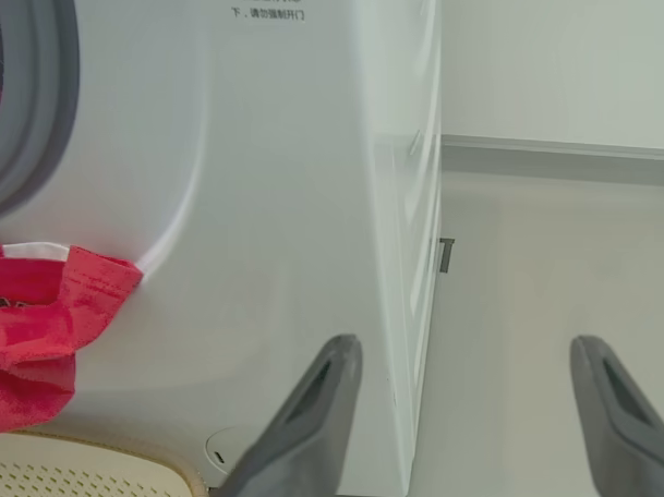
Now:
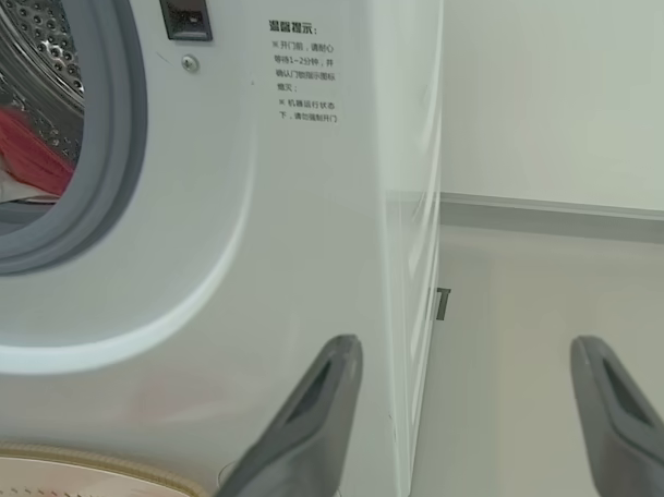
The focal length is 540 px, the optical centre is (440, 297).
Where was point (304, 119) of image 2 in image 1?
[263, 17]
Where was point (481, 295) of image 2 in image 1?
[487, 245]
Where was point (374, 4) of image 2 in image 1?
out of view
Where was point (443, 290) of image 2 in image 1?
[446, 240]
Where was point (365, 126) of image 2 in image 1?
[341, 26]
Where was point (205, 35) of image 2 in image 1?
out of view
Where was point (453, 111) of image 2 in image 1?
[454, 43]
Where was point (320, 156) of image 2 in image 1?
[287, 67]
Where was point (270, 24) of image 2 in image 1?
out of view
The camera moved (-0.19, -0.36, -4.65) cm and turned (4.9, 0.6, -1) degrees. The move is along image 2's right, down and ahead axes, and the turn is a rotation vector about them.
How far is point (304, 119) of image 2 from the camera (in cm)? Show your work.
Match in image 1: (263, 17)
Lens distortion: small
Corrected for the turn = (263, 17) rotated by (-4.9, -0.6, 1) degrees = (268, 69)
Parallax in y = 69 - 119 = -50 px
Pixels from centre = 69 - 297 = -228 px
Depth = (focal length × move down - pixels from centre × move ahead) / parallax = (540 × (-0.36) - (-228) × (-4.65)) / (-50) = (-194.4 - 1060.2) / (-50) = -1254.6 / (-50) = 25.1 cm
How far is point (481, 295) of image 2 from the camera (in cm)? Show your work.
Match in image 1: (487, 245)
Lens distortion: small
Corrected for the turn = (487, 245) rotated by (-4.9, -0.6, 1) degrees = (482, 292)
Parallax in y = 292 - 295 = -3 px, too small to triangulate
Estimated depth ≈ 82.3 cm
